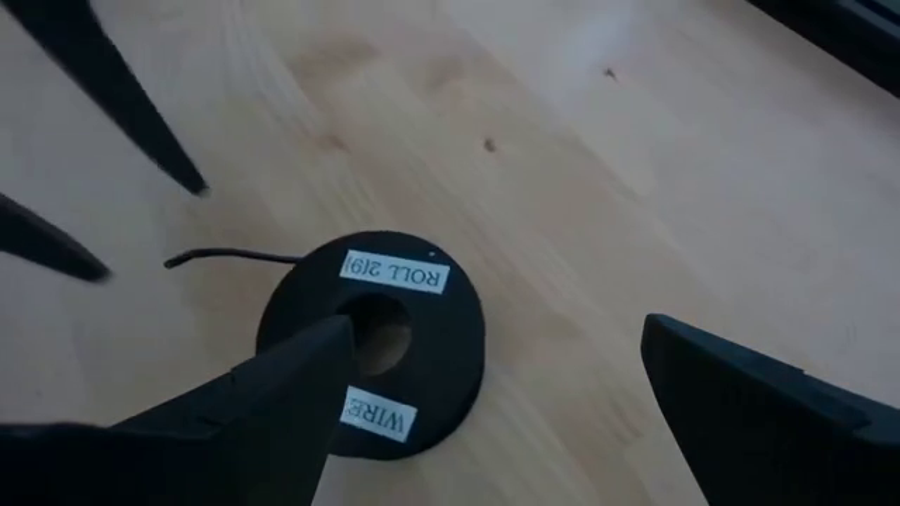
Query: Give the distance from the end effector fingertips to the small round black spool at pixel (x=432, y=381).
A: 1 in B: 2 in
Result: A
